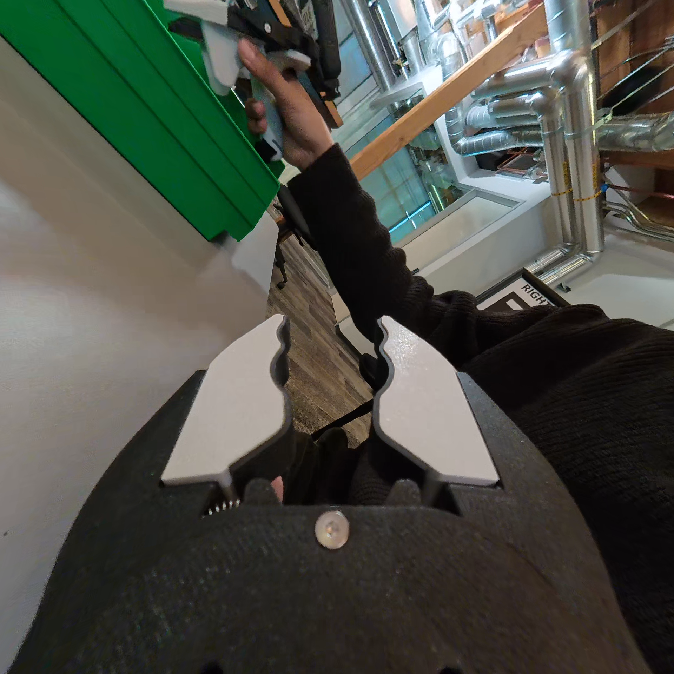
Guess how far the point at [277, 44] is from the lens. In cm, please. Roughly is fine. -> 29 cm.
what is distance of the point at [448, 474] to the camera
In cm, please. Roughly is fine. -> 6 cm.
What is the depth value of the point at [608, 523], in cm? Roughly is fine. -> 19 cm.
Checking: how far is the point at [617, 162] from my camera right now, in cm? Roughly is fine. -> 241 cm.
What's the distance to the point at [627, 458] from the camera position, in cm? Roughly is fine. -> 21 cm.
Depth to the point at [454, 406], please. In cm, please. Roughly is fine. -> 8 cm.
